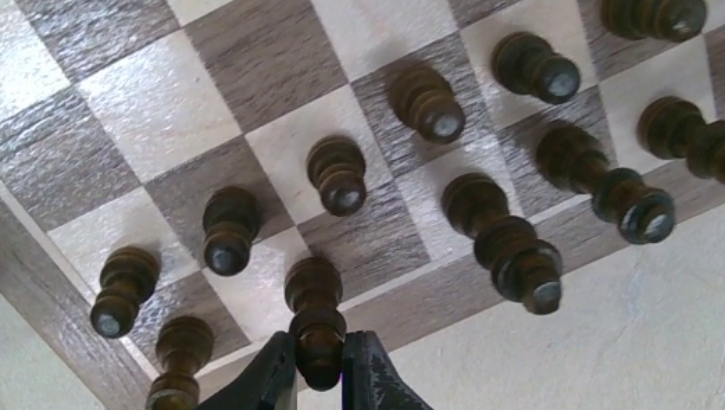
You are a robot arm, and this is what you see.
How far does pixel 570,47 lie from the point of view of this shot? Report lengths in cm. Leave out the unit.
16.0

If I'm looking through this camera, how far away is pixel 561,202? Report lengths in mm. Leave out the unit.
178

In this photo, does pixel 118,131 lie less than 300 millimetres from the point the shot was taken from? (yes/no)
Yes

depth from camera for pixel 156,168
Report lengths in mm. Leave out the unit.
158

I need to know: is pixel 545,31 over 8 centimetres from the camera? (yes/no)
Yes

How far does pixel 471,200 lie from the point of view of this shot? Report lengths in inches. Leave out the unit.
6.5

